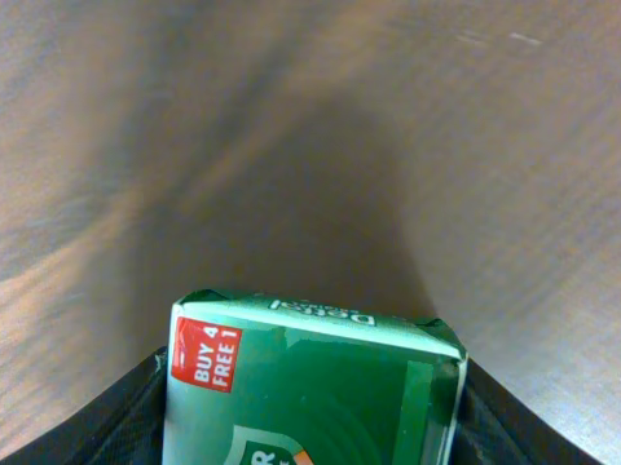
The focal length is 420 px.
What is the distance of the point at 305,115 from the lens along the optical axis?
0.332 feet

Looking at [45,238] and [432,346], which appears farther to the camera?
[45,238]

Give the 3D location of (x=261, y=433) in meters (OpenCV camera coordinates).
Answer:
(-0.009, 0.036, 0.075)

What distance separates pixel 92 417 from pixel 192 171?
5.9 cm

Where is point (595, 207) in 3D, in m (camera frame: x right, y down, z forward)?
(0.065, -0.006, 0.096)

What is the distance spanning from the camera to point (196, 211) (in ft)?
0.341

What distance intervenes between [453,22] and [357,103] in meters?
0.029

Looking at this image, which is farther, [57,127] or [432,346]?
[57,127]

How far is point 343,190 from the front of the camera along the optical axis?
0.331ft

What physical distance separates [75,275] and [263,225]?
2.01 inches

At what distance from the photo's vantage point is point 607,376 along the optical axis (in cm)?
9.7

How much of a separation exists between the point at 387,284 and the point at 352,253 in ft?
0.036

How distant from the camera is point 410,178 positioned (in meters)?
0.099

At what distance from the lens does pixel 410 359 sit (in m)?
0.072

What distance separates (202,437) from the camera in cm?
7.6

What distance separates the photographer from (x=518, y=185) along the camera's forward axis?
97 mm
